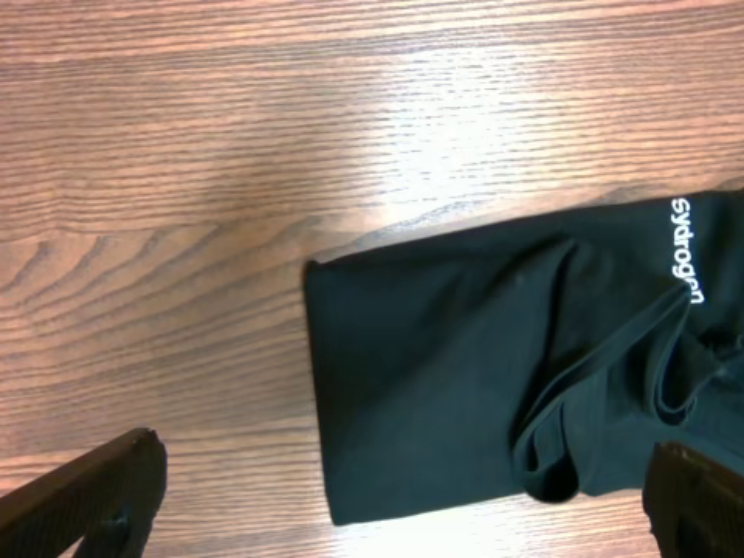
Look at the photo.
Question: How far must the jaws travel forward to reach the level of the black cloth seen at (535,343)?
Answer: 17.8 cm.

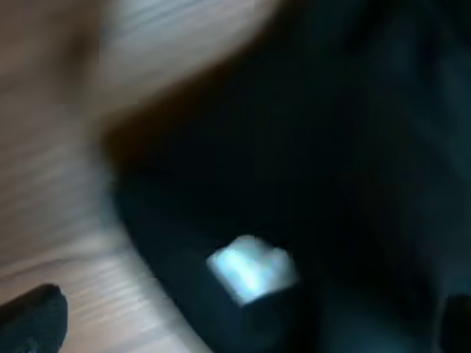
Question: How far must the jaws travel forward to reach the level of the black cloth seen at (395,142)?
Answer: 7.0 cm.

